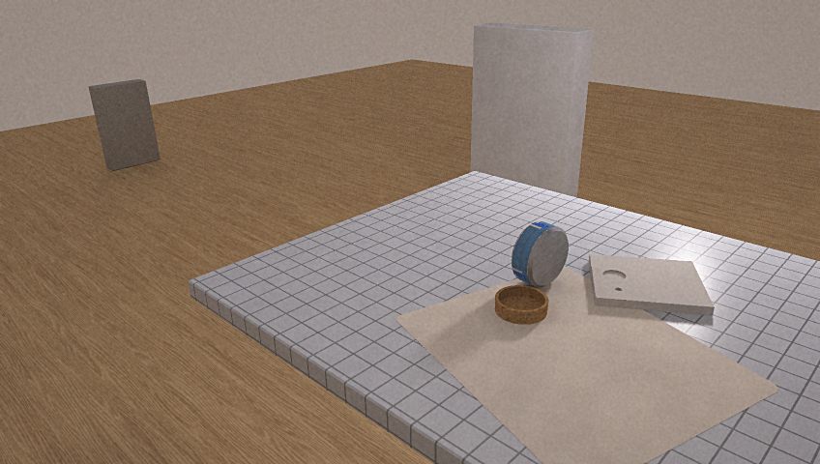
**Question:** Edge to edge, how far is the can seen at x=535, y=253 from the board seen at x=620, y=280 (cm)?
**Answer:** 4cm

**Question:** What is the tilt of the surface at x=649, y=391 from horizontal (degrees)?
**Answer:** 0°

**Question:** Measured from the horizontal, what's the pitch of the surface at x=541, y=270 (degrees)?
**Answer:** 90°

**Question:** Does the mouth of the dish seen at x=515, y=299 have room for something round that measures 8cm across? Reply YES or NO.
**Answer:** NO

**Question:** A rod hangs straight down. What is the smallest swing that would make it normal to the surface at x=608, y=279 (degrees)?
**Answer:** 7°

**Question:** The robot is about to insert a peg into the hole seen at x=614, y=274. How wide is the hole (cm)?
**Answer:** 3cm

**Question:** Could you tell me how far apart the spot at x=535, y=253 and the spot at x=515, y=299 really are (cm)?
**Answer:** 6cm

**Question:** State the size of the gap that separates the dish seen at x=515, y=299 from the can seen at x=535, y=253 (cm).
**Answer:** 1cm

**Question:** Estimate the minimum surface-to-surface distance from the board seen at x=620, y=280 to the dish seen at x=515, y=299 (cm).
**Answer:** 6cm

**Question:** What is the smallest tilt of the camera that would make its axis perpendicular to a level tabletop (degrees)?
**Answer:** 66°

